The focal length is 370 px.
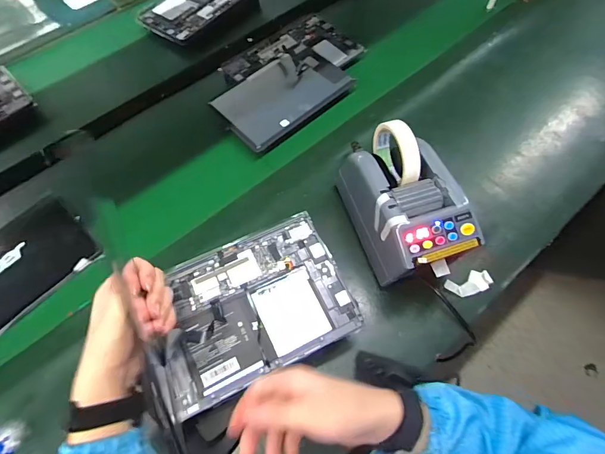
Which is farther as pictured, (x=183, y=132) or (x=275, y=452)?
(x=183, y=132)

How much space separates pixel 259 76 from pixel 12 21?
32.84 inches

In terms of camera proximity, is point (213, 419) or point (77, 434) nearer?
point (77, 434)

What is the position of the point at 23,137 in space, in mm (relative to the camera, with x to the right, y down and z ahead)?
(-574, -183, 752)

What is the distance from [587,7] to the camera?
34.88 inches

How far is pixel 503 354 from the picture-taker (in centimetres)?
119.5

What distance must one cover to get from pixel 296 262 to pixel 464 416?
0.250 m

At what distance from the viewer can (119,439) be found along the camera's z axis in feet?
1.098

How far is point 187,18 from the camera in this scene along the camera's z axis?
0.838 meters

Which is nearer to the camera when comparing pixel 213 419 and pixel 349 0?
pixel 213 419

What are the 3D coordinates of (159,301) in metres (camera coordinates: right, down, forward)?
(-0.144, 0.074, 0.367)

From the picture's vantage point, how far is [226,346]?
1.435 ft

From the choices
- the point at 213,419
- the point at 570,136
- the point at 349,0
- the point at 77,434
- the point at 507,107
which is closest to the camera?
the point at 77,434

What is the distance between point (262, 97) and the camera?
710 mm

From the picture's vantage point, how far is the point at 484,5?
76.0 cm

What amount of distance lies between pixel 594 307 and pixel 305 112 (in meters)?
1.239

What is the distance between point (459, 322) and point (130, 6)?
1030mm

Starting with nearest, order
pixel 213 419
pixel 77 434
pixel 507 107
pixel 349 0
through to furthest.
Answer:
1. pixel 77 434
2. pixel 213 419
3. pixel 507 107
4. pixel 349 0

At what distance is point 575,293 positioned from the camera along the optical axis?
124.9cm

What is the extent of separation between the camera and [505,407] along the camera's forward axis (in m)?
0.389

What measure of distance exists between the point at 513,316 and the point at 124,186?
1.219 m

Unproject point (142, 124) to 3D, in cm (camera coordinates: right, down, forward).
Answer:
(-31.8, -20.2, 72.3)

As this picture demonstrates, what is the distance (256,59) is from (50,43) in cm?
51.5
